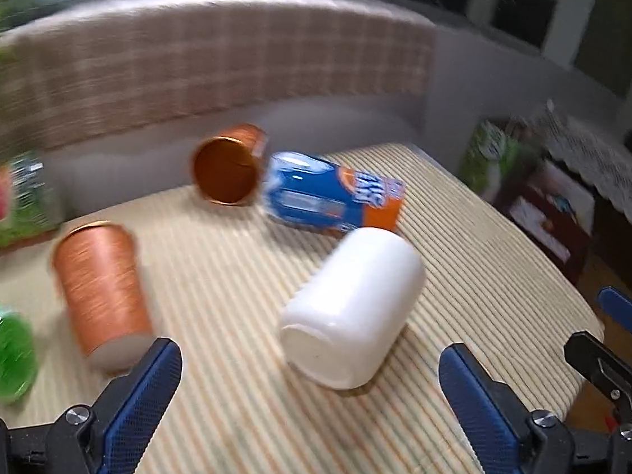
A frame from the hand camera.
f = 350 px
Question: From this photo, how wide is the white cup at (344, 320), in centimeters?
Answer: 6.4 centimeters

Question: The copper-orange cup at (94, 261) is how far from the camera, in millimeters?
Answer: 189 millimeters

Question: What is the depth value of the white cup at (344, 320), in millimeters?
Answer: 183 millimeters

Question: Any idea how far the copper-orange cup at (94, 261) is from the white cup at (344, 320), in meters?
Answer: 0.157 meters

